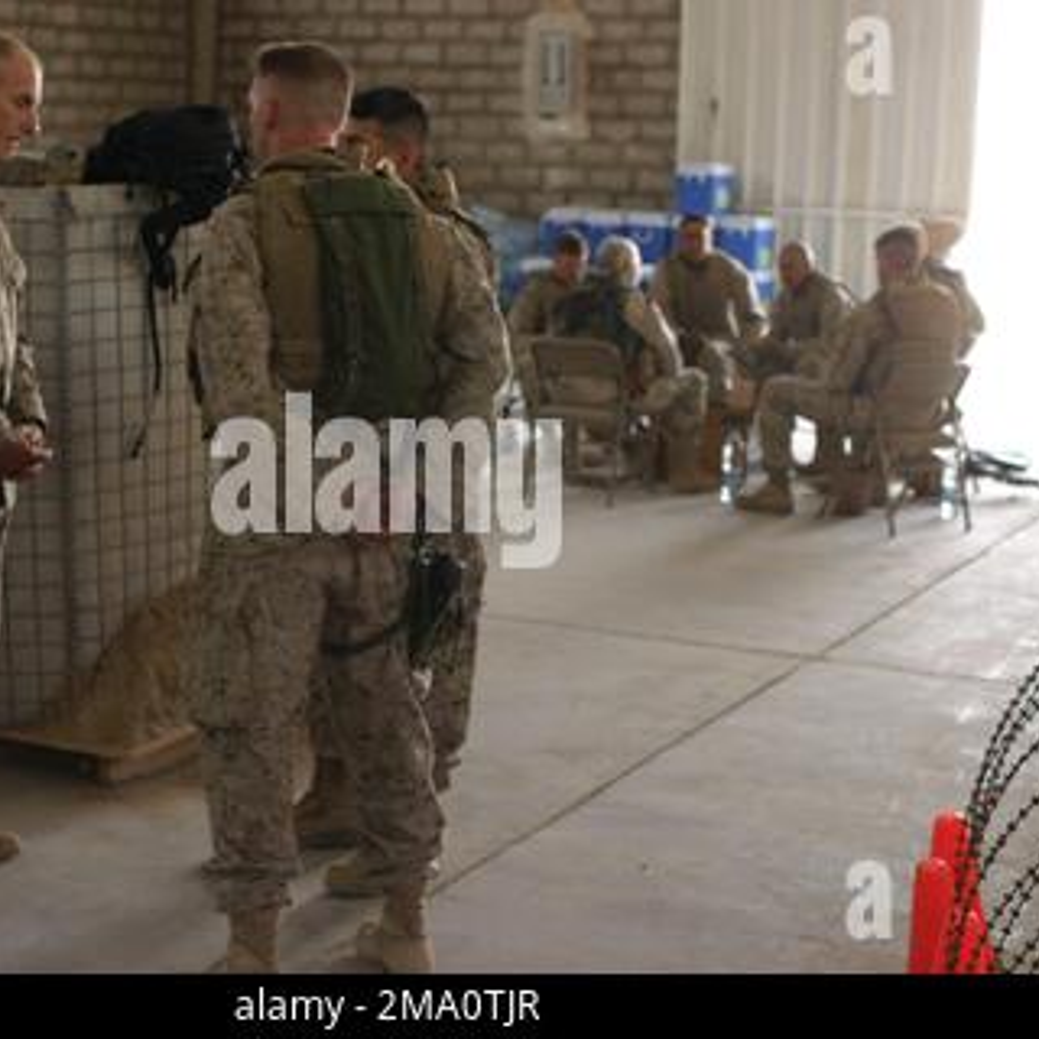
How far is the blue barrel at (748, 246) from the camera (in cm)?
1017.2
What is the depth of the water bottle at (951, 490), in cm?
825.8
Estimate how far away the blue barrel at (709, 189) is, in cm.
1047.7
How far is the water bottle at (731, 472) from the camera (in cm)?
861.7
